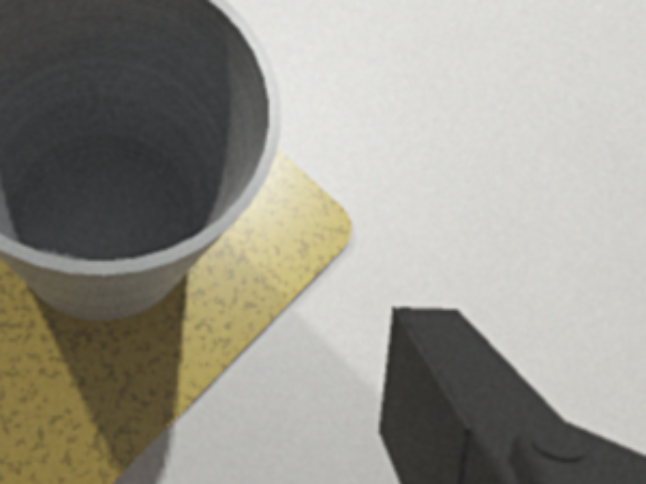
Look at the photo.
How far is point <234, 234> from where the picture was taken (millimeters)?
about 282 mm
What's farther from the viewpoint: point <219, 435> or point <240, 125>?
point <219, 435>
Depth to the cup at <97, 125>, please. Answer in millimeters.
about 260 mm
